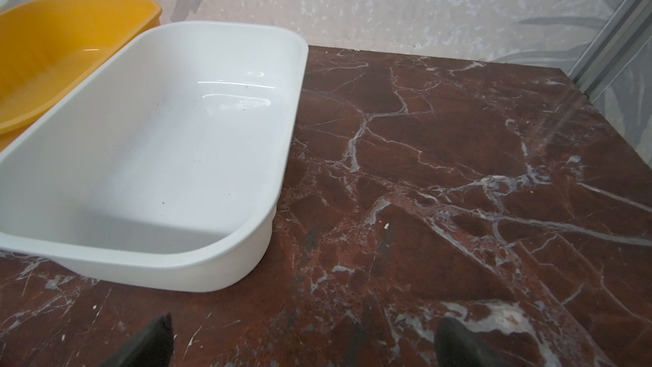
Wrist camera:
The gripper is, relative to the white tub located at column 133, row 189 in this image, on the right.
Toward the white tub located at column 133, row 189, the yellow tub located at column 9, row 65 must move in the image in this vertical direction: down.
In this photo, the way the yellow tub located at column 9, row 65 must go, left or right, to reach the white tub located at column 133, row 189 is right.
